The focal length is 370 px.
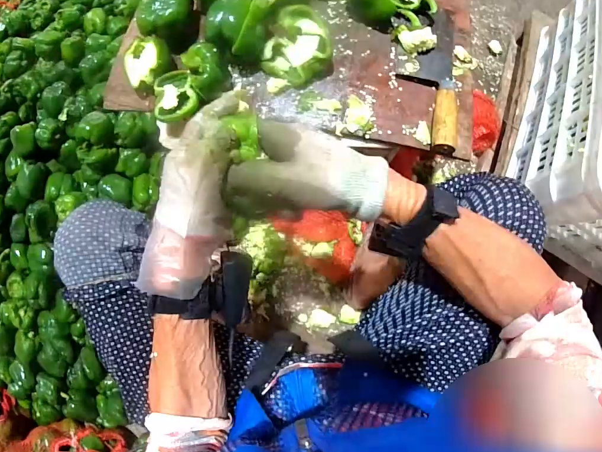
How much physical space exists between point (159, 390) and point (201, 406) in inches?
1.61

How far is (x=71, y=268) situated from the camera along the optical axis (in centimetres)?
32.1

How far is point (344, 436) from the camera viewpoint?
21.4 cm

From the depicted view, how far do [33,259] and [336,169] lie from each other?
2.432 feet

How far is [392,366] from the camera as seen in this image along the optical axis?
0.357 metres

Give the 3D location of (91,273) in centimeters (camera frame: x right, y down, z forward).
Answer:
(-21.5, 4.7, 32.6)

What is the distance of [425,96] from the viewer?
44.6 centimetres

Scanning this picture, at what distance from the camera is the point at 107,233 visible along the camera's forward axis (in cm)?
33.4

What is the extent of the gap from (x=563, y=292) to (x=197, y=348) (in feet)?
1.047

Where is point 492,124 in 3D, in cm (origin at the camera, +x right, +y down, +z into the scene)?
(40.8, -21.9, 67.9)

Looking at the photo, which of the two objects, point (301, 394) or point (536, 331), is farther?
point (301, 394)

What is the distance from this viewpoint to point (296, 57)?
420mm

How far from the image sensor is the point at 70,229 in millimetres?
322

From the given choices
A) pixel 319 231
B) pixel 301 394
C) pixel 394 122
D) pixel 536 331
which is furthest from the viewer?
pixel 319 231

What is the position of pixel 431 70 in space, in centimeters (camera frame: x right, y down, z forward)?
(17.2, -20.7, 42.9)

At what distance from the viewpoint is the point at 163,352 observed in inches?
11.40

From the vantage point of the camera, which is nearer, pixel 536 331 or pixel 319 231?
pixel 536 331

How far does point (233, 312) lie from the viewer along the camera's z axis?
0.335 metres

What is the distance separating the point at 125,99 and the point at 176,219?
30.7 cm

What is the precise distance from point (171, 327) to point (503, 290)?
28.1 cm

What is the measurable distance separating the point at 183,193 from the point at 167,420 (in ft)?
0.657

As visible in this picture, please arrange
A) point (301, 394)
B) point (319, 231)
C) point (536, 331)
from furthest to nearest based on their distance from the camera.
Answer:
point (319, 231) > point (301, 394) > point (536, 331)
